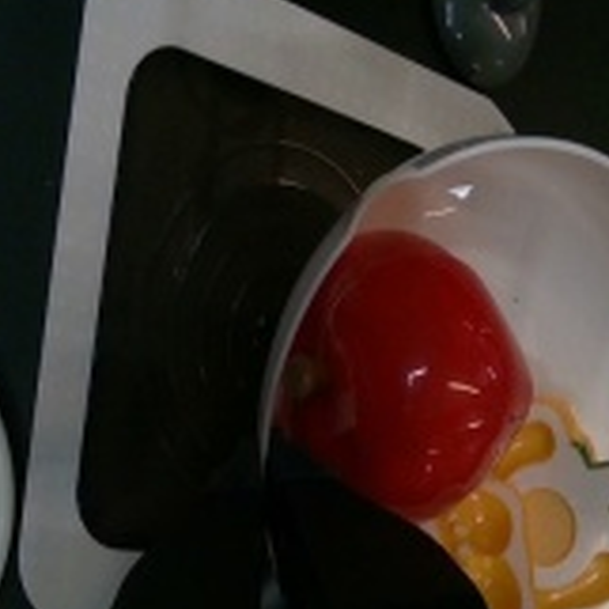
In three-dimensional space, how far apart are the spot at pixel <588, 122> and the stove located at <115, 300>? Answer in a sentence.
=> That's roughly 22.9 cm.
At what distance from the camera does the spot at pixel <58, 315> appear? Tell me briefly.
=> 16.0 cm.
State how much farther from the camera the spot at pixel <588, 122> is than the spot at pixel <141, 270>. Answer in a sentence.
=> The spot at pixel <588, 122> is 11.4 cm farther back.
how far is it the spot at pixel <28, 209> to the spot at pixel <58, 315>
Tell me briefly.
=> approx 3.8 cm
